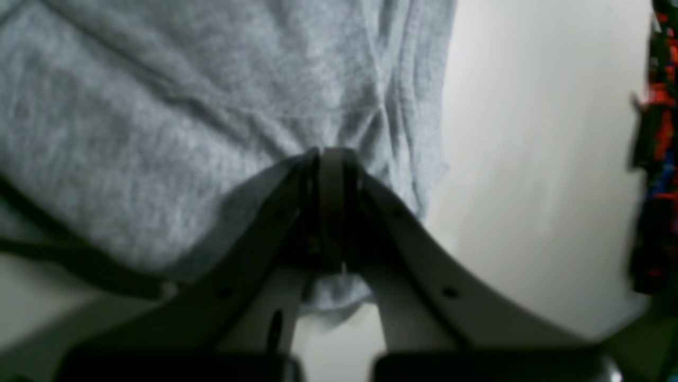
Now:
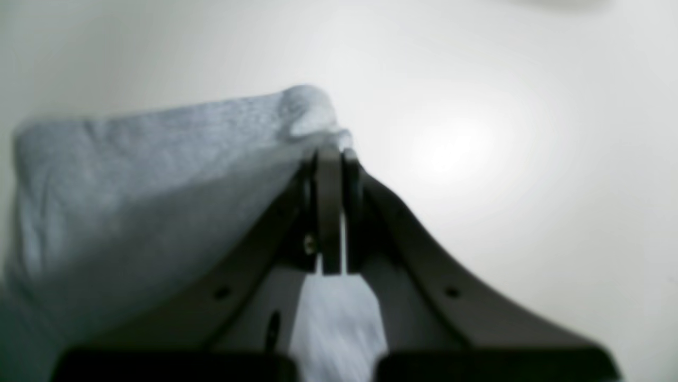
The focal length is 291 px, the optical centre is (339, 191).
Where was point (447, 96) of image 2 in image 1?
out of view
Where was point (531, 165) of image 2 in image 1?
out of view
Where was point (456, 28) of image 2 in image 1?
out of view
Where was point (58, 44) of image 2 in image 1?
out of view
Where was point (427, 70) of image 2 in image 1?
out of view
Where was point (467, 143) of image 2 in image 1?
out of view
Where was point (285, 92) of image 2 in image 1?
out of view
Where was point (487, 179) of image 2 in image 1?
out of view
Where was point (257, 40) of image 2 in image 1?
out of view
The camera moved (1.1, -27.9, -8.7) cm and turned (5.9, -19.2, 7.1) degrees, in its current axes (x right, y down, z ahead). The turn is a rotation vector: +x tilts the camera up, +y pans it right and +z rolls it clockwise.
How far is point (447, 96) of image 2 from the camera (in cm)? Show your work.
In image 1: out of view, so can't triangulate
Depth by eye ≈ 20.7 cm
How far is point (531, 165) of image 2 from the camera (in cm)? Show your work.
In image 1: out of view, so can't triangulate
Depth by eye ≈ 22.7 cm
